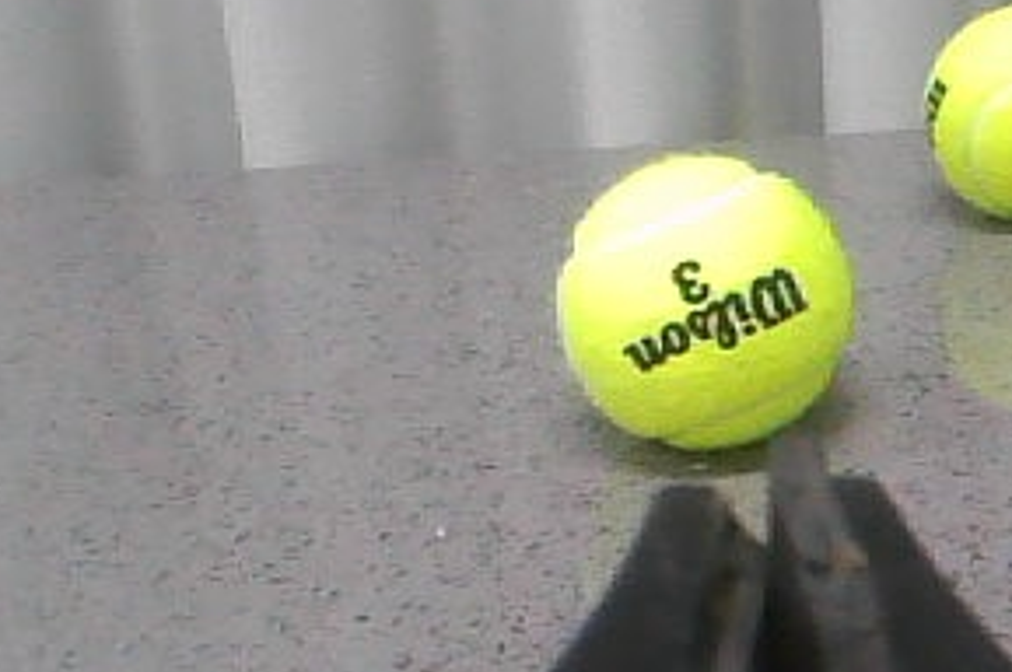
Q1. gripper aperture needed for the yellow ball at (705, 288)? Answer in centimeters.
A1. 6.5 cm

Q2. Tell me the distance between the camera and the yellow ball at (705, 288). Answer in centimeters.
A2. 37.1 cm

